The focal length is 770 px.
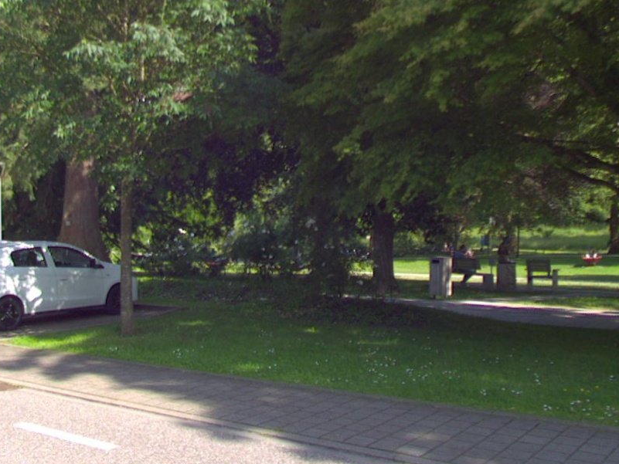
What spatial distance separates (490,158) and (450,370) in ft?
7.28

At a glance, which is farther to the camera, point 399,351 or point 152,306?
point 152,306

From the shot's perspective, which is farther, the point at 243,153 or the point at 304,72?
the point at 243,153

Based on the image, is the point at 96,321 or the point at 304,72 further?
the point at 96,321

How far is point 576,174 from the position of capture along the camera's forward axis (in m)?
11.9

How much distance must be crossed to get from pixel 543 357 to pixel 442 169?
8.99ft

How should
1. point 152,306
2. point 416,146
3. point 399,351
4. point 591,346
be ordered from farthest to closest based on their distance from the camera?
point 152,306, point 591,346, point 399,351, point 416,146

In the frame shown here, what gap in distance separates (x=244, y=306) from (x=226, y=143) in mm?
4244

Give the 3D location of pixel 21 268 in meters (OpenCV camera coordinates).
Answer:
(-4.99, 0.62, 12.80)

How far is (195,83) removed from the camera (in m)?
11.6

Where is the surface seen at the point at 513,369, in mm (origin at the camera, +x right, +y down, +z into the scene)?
(2102, 1409, 8616)

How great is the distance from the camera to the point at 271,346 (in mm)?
10271

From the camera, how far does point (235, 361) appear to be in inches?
354

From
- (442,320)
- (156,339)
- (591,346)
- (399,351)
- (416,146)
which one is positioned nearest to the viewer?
(416,146)

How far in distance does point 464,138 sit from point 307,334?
13.4ft

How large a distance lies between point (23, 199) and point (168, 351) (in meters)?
29.4

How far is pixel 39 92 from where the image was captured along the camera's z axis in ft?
31.8

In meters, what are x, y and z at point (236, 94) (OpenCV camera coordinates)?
(-1.03, -1.85, 10.62)

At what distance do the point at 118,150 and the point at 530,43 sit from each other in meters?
5.39

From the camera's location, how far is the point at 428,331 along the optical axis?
12.5m

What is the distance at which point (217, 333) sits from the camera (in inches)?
454

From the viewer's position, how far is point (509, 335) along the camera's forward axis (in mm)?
12303

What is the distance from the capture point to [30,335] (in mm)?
12006
